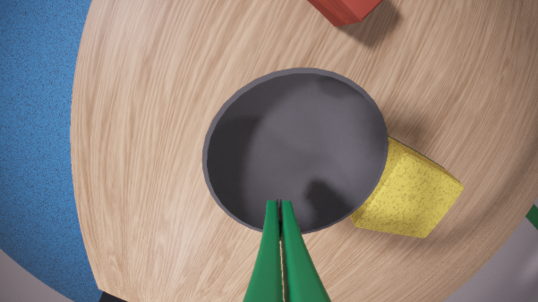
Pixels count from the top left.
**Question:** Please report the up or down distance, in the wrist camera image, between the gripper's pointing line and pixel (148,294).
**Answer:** Around 25.7 centimeters down, I think.

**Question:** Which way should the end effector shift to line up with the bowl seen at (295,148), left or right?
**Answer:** Hmm, right.

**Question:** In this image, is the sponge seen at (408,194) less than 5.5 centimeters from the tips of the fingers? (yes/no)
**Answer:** no

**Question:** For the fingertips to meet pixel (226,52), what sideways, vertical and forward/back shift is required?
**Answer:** About 3.3 centimeters left, 8.3 centimeters up and 5.7 centimeters forward.

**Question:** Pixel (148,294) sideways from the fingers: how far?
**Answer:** 20.4 centimeters left, roughly.

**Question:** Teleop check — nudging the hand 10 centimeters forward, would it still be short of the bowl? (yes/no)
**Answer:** no

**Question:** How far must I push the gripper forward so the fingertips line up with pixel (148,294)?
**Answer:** About 3.8 centimeters, forward only.

